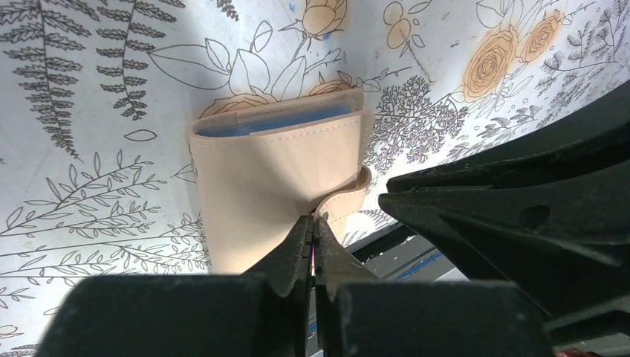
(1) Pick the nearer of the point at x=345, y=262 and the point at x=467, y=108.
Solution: It's the point at x=345, y=262.
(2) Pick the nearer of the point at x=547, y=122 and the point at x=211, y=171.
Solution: It's the point at x=211, y=171.
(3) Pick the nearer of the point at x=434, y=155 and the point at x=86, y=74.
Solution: It's the point at x=86, y=74.
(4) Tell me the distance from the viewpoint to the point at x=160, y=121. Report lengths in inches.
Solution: Close to 4.2 inches.
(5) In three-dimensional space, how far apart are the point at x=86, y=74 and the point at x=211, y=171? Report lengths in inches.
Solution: Estimated: 1.8 inches.
